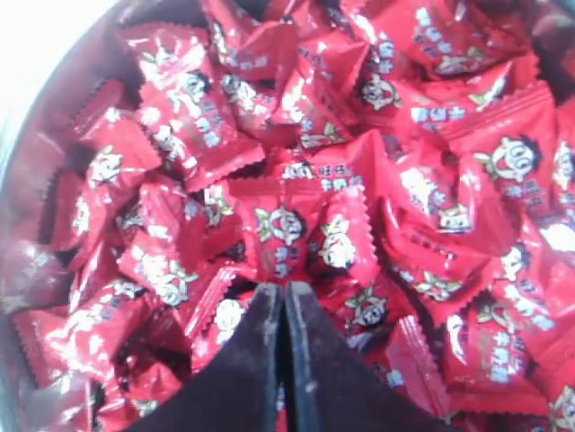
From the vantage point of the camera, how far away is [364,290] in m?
0.14

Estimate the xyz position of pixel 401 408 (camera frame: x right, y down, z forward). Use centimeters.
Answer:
(1.7, 3.0, 6.4)

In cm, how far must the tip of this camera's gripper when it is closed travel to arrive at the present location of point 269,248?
2.0

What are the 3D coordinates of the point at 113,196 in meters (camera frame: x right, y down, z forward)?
(-0.059, 0.000, 0.151)

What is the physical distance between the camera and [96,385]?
0.530 feet

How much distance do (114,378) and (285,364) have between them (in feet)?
0.24

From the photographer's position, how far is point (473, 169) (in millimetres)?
123

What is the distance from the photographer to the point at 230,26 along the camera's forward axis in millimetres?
138

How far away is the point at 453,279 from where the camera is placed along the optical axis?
12.8 cm

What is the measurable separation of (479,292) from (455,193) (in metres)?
0.03

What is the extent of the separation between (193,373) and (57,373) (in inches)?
2.53

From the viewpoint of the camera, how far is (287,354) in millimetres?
98

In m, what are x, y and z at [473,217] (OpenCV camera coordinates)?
(0.051, 0.005, 0.121)

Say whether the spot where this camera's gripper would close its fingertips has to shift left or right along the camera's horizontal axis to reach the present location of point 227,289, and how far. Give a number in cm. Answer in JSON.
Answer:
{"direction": "left", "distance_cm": 2.0}

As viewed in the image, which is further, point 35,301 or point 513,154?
point 35,301

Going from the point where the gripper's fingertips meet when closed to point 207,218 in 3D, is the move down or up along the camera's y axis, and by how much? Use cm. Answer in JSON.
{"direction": "up", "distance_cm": 2.5}

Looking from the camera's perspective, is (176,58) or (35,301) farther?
(35,301)

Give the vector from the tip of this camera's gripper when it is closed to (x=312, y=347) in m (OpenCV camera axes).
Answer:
(0.005, -0.004, -0.037)

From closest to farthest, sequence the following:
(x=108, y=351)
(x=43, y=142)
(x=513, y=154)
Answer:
(x=513, y=154) → (x=108, y=351) → (x=43, y=142)

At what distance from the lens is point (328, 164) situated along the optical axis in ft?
0.47

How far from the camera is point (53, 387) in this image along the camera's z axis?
17.4 cm

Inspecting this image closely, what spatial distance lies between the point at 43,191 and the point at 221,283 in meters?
0.08

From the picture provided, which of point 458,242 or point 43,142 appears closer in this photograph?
point 458,242

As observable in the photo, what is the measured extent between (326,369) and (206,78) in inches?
4.13

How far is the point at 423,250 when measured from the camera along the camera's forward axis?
130 millimetres

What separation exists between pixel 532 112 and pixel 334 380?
92 millimetres

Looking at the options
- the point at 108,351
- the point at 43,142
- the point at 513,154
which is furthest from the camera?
the point at 43,142
